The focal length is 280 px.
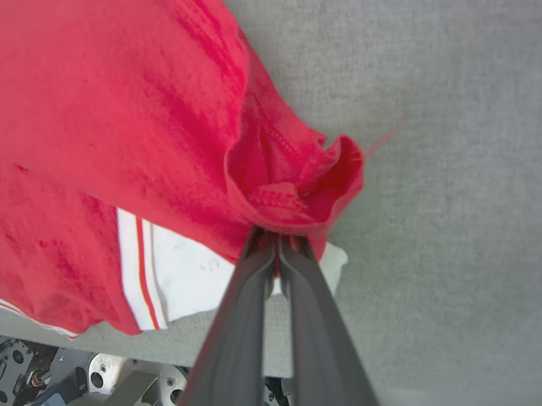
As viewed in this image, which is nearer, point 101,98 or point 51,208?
point 101,98

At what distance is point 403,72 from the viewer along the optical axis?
0.402 feet

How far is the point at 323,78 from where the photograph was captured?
128 mm

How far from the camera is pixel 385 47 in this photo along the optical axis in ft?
0.402

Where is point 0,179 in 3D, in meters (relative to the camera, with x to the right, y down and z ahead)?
(-0.164, -0.014, 0.161)

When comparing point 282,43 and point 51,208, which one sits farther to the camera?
point 51,208

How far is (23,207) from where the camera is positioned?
162mm

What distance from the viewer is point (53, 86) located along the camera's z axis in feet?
0.458

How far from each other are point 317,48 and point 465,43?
6.5cm

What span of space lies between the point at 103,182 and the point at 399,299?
16.6 centimetres

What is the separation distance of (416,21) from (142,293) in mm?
197

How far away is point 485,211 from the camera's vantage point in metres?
0.130

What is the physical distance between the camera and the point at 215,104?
0.130m

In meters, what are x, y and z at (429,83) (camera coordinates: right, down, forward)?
(0.072, -0.054, 0.122)

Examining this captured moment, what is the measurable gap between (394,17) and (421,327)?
153 millimetres

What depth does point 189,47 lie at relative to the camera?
4.99 inches

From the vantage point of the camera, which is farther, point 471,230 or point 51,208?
point 51,208
